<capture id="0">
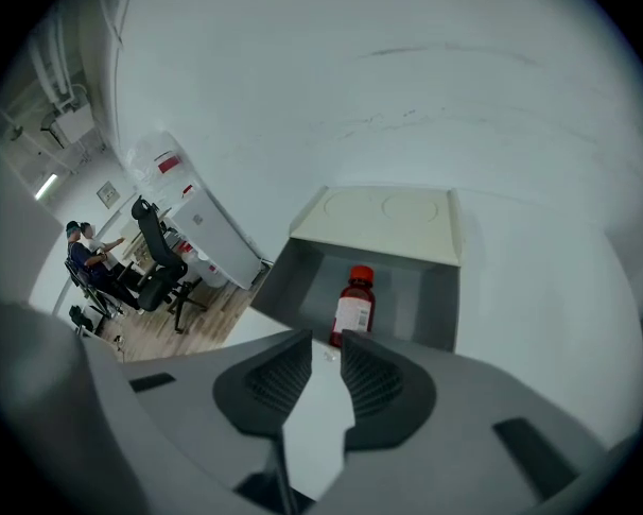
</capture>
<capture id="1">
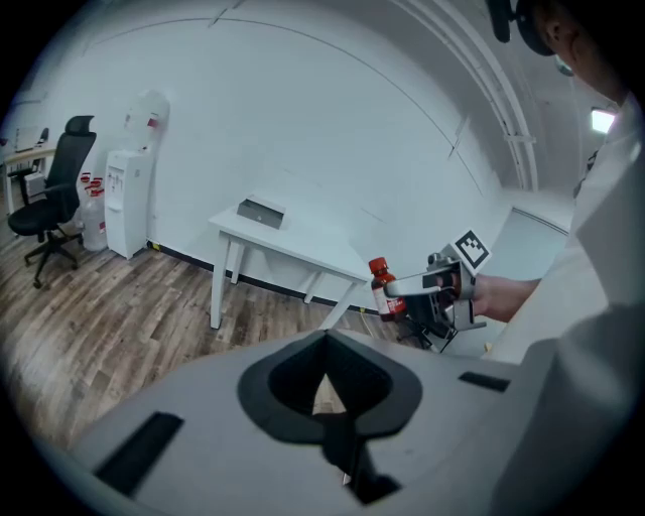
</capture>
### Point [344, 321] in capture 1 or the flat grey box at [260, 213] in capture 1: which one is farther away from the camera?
point [344, 321] in capture 1

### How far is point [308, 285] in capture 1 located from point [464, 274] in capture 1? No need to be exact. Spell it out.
one hundred thirty-three centimetres

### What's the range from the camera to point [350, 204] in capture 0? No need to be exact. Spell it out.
twenty-six centimetres

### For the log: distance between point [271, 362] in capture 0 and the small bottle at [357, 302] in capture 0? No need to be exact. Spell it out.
fourteen centimetres

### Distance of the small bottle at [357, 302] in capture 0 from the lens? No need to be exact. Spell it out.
eighteen centimetres

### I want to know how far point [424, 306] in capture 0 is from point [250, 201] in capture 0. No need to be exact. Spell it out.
seventy-nine centimetres

